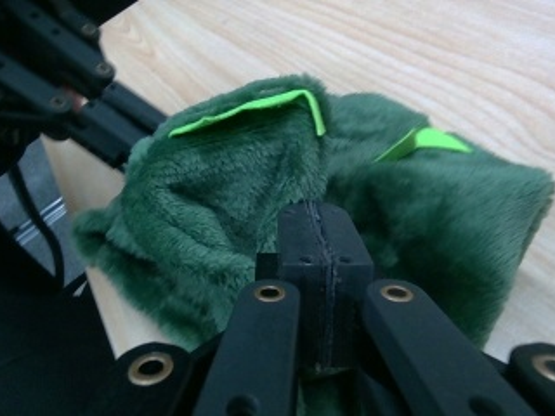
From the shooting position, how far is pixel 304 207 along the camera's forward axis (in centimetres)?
10.9

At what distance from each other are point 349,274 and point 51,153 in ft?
1.062

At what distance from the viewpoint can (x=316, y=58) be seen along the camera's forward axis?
27.4 cm

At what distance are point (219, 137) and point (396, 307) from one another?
0.274ft

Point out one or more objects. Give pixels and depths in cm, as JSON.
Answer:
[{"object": "plush cloth", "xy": [450, 198], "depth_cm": 12.6}]

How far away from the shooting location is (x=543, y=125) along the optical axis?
0.185 metres

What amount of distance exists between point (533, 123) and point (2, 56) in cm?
23.7

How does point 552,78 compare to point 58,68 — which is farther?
point 552,78

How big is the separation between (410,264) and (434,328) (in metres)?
0.063

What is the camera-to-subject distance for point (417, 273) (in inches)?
4.64

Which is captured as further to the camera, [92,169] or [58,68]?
[92,169]

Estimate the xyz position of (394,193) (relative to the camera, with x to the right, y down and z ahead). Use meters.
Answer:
(0.042, -0.005, 0.136)

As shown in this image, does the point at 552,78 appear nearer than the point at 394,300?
No

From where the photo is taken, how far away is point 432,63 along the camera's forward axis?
0.234 metres

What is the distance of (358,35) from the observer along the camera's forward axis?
10.77 inches

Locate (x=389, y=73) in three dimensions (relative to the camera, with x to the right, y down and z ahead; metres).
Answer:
(0.072, -0.086, 0.241)

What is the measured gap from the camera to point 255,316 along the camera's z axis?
0.208 ft

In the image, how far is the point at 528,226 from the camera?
0.124 meters
